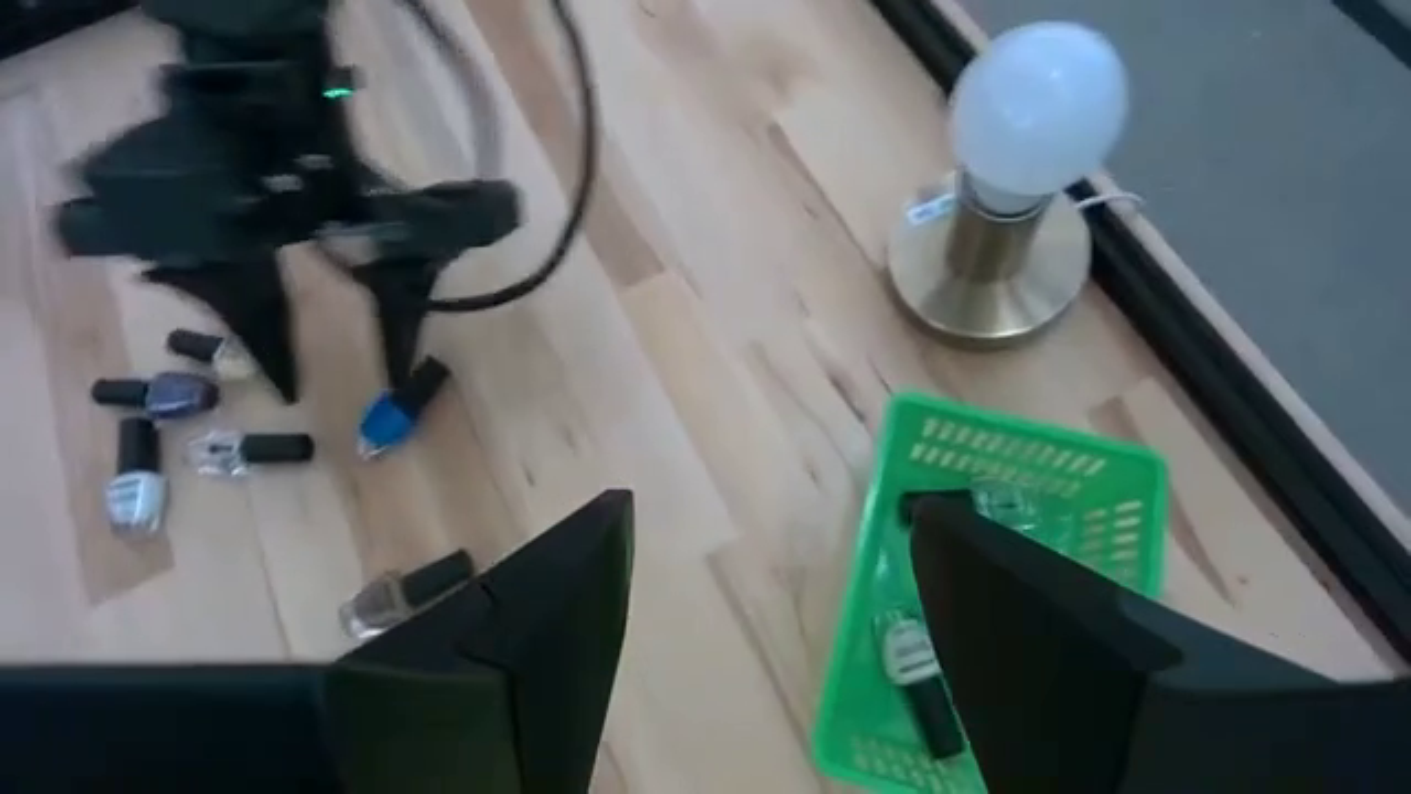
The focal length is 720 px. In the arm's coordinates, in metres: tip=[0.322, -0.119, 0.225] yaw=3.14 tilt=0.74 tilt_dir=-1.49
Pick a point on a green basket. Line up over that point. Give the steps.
Green basket: at (1094, 477)
Spot straight below the gripper: (766, 628)
Error right in the image ≈ 0.143 m
Error up in the image ≈ 0.059 m
Image right, in the arm's axes = (cos(yaw), sin(yaw)) = (cos(3.14), sin(3.14)) = (-1.000, 0.002)
Image up, in the arm's axes = (-sin(yaw), cos(yaw)) = (-0.002, -1.000)
Move = error right × image right + error up × image up = 0.143 × (-1.000, 0.002) + 0.059 × (-0.002, -1.000) = (-0.143, -0.059) m
New position = tip + move = (0.322, -0.119) + (-0.143, -0.059) = (0.179, -0.178) m
Length of the move = √((-0.143)² + (-0.059)²) = 0.155 m
Lined up already (within 0.02 m)? 0.155 ≥ 0.02, so no
